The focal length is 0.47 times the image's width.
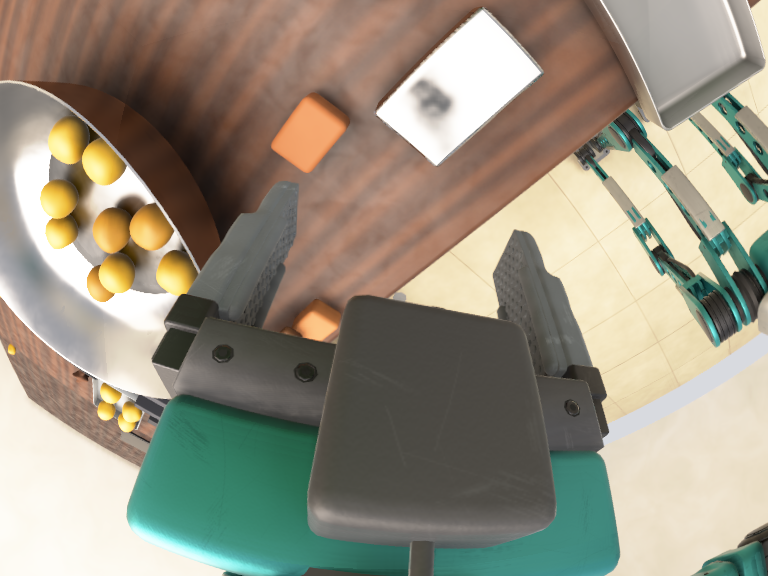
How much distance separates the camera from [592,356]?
1.633 metres

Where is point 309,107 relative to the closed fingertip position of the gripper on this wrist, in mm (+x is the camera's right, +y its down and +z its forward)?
(-68, -118, 100)

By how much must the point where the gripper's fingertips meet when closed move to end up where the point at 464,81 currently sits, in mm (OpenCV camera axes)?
(50, -125, 71)

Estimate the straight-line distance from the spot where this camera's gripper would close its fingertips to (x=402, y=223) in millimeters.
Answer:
205

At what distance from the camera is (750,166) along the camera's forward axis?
1.661 ft

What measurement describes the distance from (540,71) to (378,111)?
0.128m

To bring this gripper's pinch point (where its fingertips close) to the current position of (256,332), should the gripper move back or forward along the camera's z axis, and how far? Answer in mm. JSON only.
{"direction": "back", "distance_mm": 83}

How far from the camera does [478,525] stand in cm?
3.4

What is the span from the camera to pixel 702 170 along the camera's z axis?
901 mm

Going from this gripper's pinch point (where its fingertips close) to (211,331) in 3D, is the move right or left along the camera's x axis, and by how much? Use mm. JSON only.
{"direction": "left", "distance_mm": 46}

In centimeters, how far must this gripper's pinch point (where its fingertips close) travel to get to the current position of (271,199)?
5.8

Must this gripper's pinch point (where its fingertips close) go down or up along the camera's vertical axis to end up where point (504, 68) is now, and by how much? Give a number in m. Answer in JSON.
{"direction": "up", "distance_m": 0.134}

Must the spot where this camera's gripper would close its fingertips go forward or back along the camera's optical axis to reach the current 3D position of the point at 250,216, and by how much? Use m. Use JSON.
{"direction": "back", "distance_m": 0.037}

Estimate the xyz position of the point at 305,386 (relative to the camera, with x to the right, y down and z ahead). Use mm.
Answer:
(-15, 19, 66)

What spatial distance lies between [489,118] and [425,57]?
2.64 inches

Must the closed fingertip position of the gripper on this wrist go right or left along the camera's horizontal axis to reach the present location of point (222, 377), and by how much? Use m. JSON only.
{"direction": "left", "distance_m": 0.040}

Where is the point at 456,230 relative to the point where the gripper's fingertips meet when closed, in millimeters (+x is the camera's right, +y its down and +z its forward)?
(66, -33, 201)

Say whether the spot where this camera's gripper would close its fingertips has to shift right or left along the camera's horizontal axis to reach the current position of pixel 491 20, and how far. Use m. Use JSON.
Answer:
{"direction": "right", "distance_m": 0.067}

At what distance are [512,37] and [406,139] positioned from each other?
0.116 metres

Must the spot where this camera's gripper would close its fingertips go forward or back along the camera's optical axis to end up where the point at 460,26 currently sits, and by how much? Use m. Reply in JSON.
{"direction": "forward", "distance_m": 0.044}
